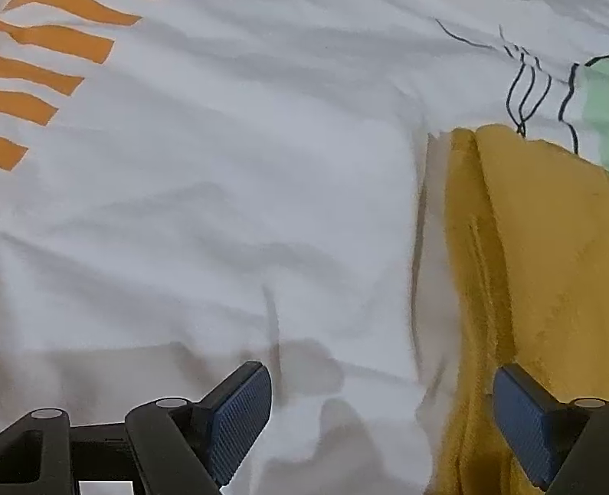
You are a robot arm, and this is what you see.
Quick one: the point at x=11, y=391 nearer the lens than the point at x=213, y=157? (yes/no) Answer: Yes.
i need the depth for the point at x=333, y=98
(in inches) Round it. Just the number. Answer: 11
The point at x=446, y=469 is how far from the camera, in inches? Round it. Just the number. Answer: 7
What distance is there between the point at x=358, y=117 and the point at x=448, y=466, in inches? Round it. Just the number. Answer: 7
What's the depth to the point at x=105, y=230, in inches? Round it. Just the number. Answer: 8
